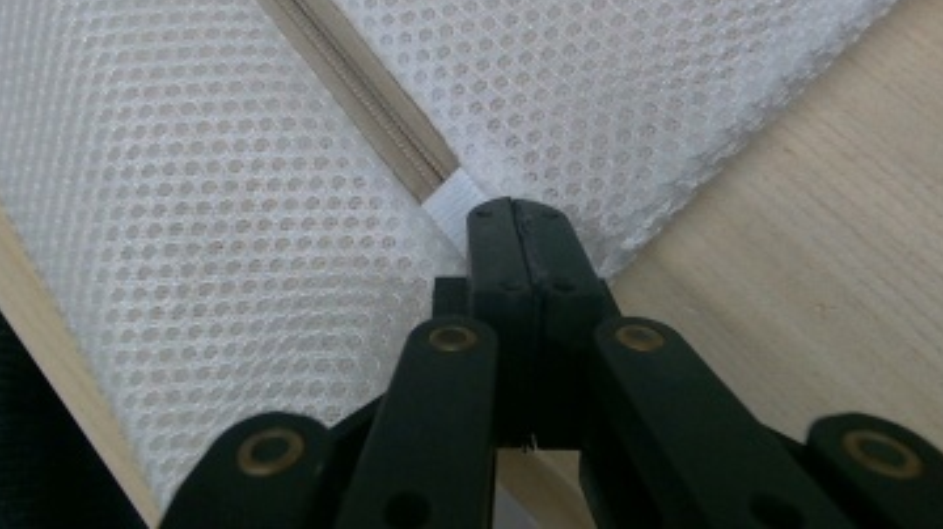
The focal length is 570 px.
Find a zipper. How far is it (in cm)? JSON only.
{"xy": [388, 116], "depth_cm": 11.8}
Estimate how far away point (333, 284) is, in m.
0.096
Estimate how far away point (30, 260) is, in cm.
12.8
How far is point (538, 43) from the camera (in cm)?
11.3
